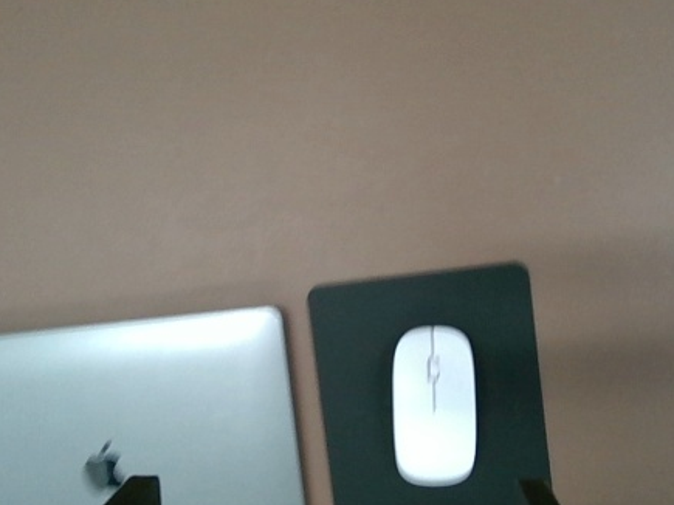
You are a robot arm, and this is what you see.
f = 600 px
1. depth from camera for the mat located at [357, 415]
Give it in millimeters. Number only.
444
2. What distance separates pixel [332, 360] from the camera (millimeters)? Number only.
446
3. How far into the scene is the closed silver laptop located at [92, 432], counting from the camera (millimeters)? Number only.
463
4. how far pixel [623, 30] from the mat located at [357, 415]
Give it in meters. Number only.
0.340
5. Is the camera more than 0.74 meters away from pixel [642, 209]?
No
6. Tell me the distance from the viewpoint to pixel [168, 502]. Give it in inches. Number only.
17.9
